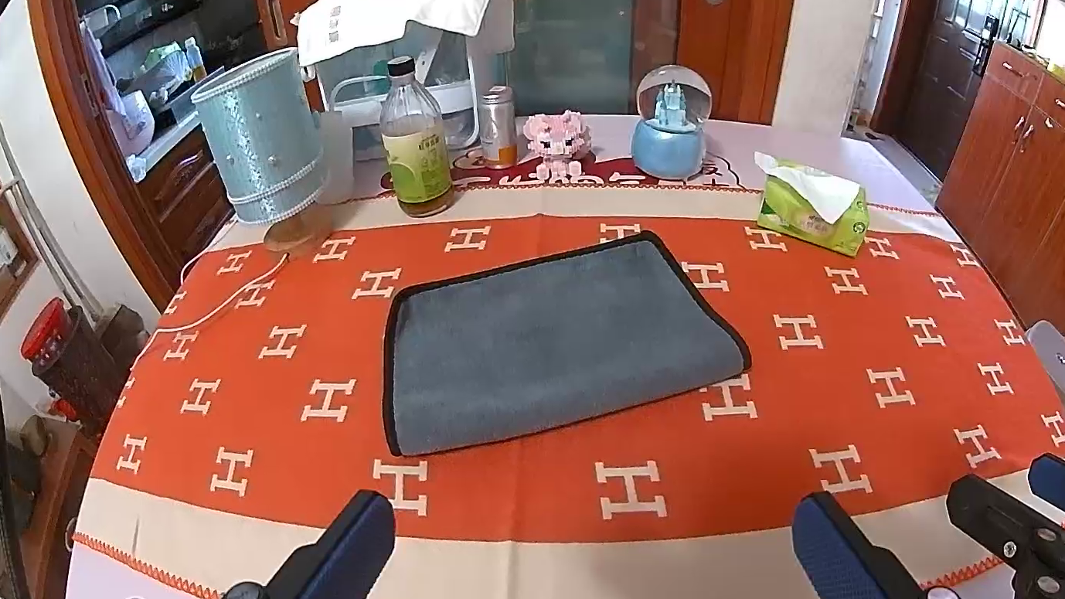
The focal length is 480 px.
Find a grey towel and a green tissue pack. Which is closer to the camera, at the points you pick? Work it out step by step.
Grey towel: pixel (554, 341), depth ≈ 41.0 cm
Green tissue pack: pixel (799, 194), depth ≈ 48.0 cm
Depths: 41.0 < 48.0
Closer to the camera: grey towel
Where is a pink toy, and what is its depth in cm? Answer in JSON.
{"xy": [559, 138], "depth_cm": 57.2}
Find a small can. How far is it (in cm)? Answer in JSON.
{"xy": [498, 138], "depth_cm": 59.5}
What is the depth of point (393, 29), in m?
0.471
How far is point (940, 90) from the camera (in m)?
2.028
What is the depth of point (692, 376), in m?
0.381
